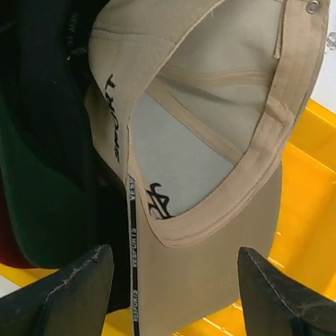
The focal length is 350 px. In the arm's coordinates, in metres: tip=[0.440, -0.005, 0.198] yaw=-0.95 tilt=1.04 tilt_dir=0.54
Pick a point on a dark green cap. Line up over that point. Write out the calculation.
Dark green cap: pixel (32, 176)
Spot straight below the gripper: (156, 262)
Error right in the picture ≈ -0.085 m
Error up in the picture ≈ 0.053 m
Picture right, in the arm's axes = (cos(yaw), sin(yaw)) = (cos(-0.95), sin(-0.95)) = (0.582, -0.813)
Picture up, in the arm's axes = (-sin(yaw), cos(yaw)) = (0.813, 0.582)
Move = error right × picture right + error up × picture up = -0.085 × (0.582, -0.813) + 0.053 × (0.813, 0.582) = (-0.006, 0.100) m
Goal = tip + move = (0.440, -0.005) + (-0.006, 0.100) = (0.434, 0.095) m
Length of the move = √((-0.006)² + 0.100²) = 0.100 m
Lined up already (within 0.02 m)? 0.100 ≥ 0.02, so no
